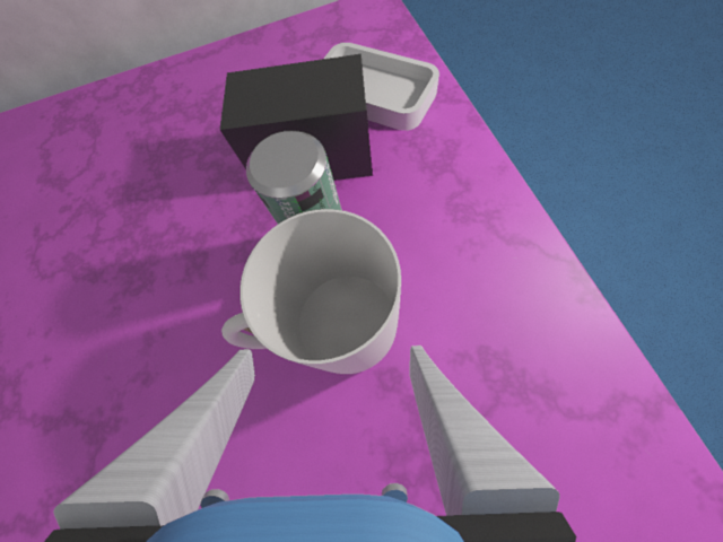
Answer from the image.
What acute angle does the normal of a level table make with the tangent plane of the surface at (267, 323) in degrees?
0°.
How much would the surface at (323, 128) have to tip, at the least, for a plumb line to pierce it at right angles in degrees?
90°.
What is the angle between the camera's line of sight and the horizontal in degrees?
68°.
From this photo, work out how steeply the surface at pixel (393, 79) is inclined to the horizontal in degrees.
1°.
